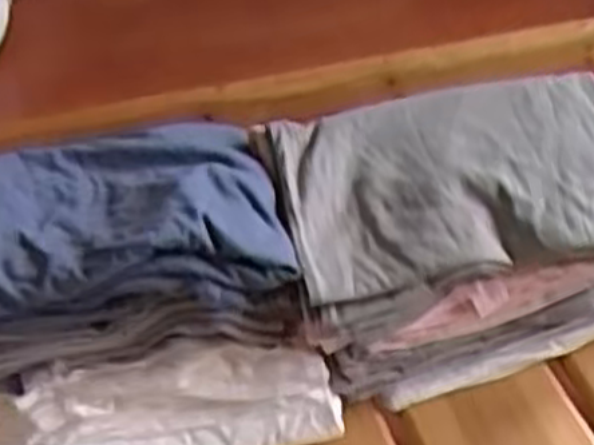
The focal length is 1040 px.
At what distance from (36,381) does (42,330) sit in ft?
0.119

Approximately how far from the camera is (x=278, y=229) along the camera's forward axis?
65.1 cm

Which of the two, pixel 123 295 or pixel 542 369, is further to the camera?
pixel 542 369

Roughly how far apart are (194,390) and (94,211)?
12.9cm

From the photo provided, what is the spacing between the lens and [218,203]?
63.9cm

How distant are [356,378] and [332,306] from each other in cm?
8.2

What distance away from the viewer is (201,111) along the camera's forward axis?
0.774m

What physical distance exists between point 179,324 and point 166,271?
0.043 meters

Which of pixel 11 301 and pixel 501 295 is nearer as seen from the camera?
pixel 11 301

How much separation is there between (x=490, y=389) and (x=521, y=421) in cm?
3.5

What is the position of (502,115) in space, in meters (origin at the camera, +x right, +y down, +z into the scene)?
(0.145, -0.075, 0.727)

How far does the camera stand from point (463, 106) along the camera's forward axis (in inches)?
29.40

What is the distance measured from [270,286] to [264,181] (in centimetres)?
7.7

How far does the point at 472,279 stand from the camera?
2.160ft

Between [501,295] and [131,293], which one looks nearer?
[131,293]

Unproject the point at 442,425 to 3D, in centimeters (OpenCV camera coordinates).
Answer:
(9.8, 13.7, 69.9)

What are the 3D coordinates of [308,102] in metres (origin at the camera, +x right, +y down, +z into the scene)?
(0.009, -0.093, 0.804)

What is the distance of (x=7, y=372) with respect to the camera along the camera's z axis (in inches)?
24.58

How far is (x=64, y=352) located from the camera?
62.6cm

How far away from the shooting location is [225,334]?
65.1 cm

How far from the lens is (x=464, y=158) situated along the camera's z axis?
0.706m
